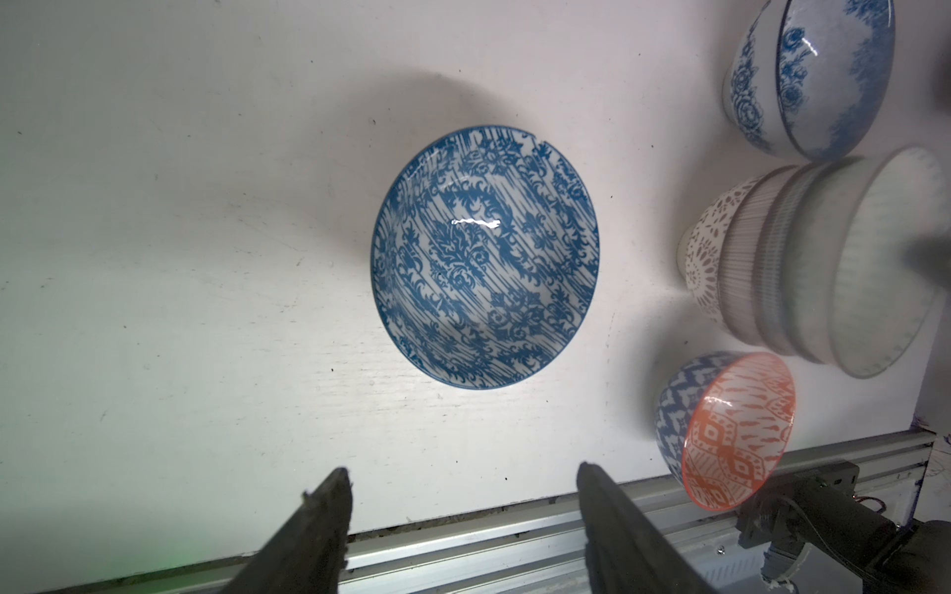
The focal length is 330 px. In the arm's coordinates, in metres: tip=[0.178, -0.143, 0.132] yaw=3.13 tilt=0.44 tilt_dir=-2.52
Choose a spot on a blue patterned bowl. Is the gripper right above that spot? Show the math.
Blue patterned bowl: at (484, 257)
Where the gripper would land: (419, 378)
Offset right in the image ≈ 0.053 m
Offset up in the image ≈ 0.046 m
Image right, in the arm's axes = (cos(yaw), sin(yaw)) = (cos(3.13), sin(3.13)) = (-1.000, 0.012)
Image up, in the arm's axes = (-sin(yaw), cos(yaw)) = (-0.012, -1.000)
Move = offset right × image right + offset up × image up = 0.053 × (-1.000, 0.012) + 0.046 × (-0.012, -1.000) = (-0.054, -0.045) m
Target = tip + move = (0.178, -0.143) + (-0.054, -0.045) = (0.124, -0.188) m
Distance to move = √((-0.054)² + (-0.045)²) = 0.070 m
Lined up (within 0.02 m)? 0.070 ≥ 0.02, so no
